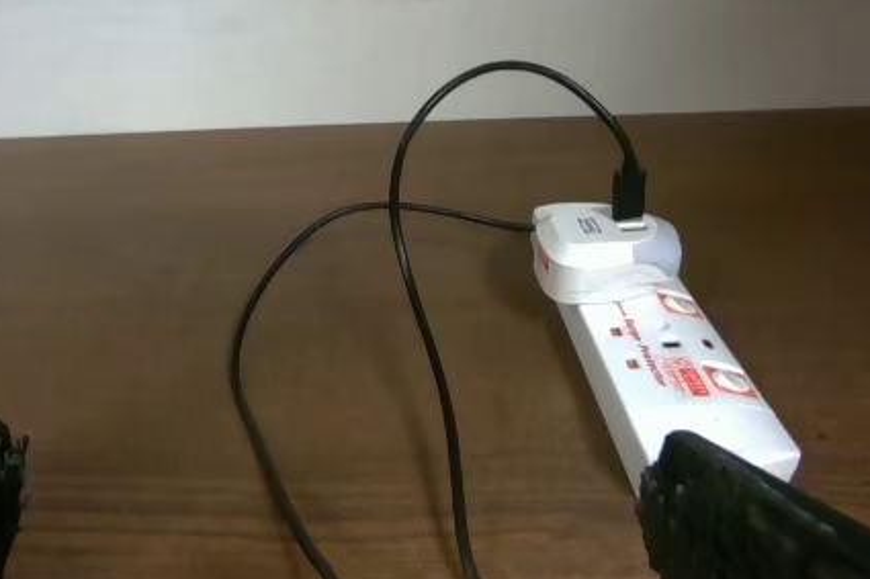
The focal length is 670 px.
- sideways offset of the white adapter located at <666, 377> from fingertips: 14.4 centimeters right
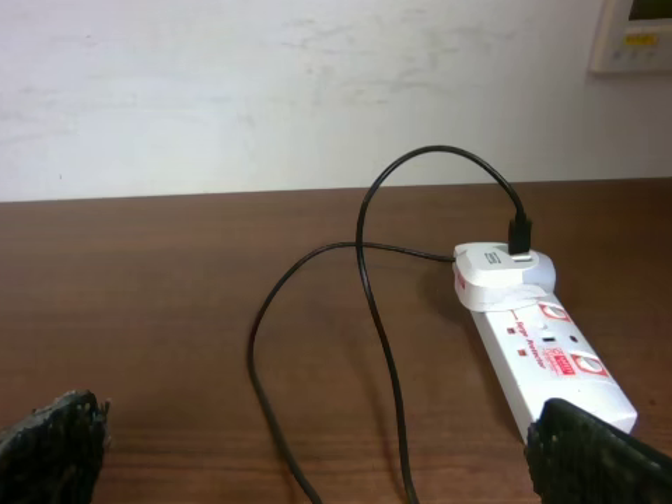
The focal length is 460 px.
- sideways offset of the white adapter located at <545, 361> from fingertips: 14.4 centimeters right
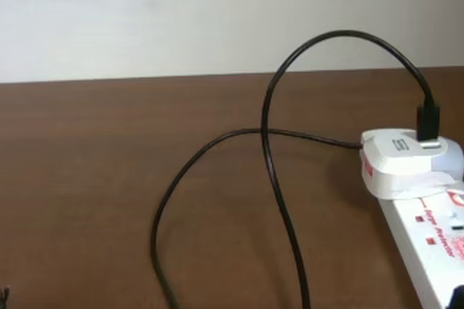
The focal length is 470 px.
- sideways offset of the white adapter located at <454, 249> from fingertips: 14.5 centimeters right
